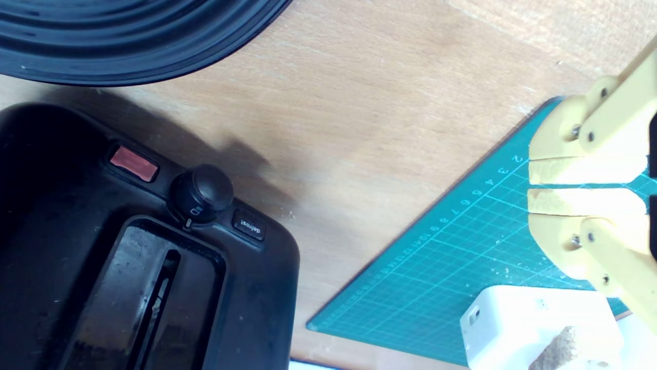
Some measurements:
The straight-line distance between the point at (501, 317) and the bread located at (561, 351) is 0.06 m.
The straight-line distance between the point at (81, 252) and the point at (232, 308) is 0.09 m.
The straight-line distance between the point at (155, 109) and the point at (496, 279) is 0.36 m.
The straight-line distance between the point at (42, 254) and the point at (399, 288) is 0.35 m.
The z-distance from the camera to the point at (42, 254) is 0.19 m.
